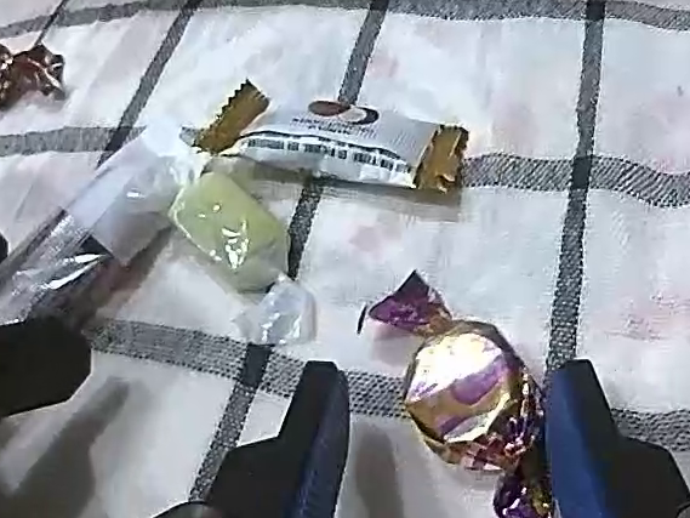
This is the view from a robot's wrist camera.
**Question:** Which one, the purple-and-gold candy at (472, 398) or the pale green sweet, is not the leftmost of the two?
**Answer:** the purple-and-gold candy

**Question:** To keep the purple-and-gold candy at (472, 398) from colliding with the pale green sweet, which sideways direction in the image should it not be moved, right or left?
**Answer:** left

